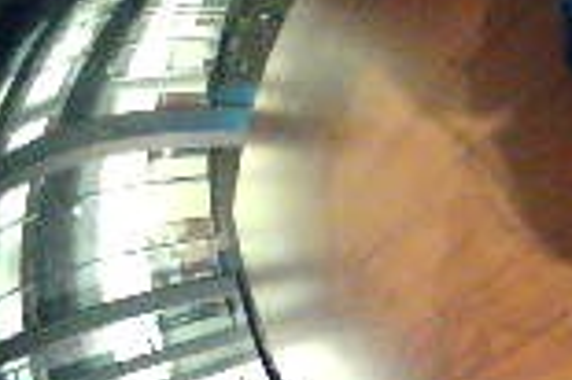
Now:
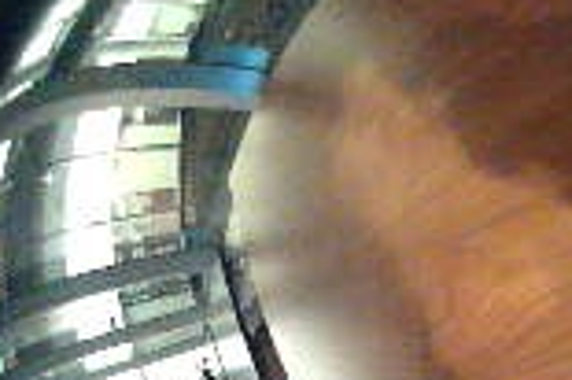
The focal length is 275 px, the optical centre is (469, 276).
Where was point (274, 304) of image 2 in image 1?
[277, 330]
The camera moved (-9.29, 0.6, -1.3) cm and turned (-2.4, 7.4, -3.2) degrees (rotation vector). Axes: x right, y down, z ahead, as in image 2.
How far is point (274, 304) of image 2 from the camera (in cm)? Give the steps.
Same point in image 1: (277, 330)
Lens distortion: too large to triangulate
Depth ~ 38.5 cm
